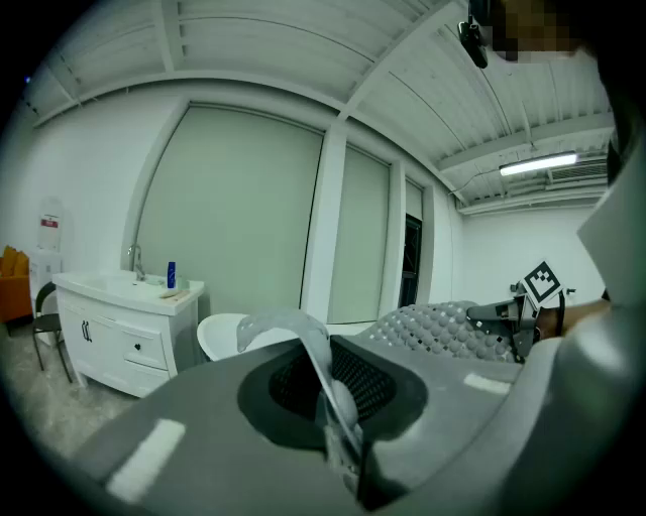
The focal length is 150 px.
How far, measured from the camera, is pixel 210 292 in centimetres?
98.4

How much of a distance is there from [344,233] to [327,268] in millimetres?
409

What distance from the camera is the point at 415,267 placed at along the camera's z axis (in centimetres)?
200.5

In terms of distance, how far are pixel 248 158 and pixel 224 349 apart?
4.484 ft

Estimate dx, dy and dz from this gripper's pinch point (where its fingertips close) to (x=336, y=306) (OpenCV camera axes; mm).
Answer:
(107, 405, 1319)

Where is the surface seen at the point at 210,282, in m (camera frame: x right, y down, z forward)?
(-0.860, 0.175, 0.986)

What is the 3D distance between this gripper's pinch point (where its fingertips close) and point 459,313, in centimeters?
32.5

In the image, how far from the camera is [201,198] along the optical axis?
36.44 inches

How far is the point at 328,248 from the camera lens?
1271mm

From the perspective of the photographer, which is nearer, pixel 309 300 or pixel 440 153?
pixel 309 300

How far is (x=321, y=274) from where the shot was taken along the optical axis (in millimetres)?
1259

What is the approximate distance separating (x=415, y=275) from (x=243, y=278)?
2.141 metres

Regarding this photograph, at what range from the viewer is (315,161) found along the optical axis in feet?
4.306

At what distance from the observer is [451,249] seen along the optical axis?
202.8 cm

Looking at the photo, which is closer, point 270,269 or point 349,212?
point 270,269

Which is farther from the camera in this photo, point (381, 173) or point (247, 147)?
point (381, 173)

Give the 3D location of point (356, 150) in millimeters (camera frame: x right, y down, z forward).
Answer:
(365, -1244, 1503)

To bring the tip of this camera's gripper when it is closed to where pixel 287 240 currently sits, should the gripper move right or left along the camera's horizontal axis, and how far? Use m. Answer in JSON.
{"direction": "left", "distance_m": 0.319}

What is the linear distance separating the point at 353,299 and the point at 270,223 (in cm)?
108.2

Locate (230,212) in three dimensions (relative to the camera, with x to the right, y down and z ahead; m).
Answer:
(-0.718, -0.363, 1.031)

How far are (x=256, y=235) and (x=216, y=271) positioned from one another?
417 mm

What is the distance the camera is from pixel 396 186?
1.635 m

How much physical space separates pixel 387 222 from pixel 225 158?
5.723 feet

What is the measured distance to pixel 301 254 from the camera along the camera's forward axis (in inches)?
51.02

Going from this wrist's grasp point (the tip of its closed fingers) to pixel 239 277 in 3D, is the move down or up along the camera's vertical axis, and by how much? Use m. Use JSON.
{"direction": "down", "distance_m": 0.088}

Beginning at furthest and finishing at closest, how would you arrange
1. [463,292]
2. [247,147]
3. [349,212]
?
[463,292] → [349,212] → [247,147]

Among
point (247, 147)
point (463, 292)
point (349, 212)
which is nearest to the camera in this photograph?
point (247, 147)
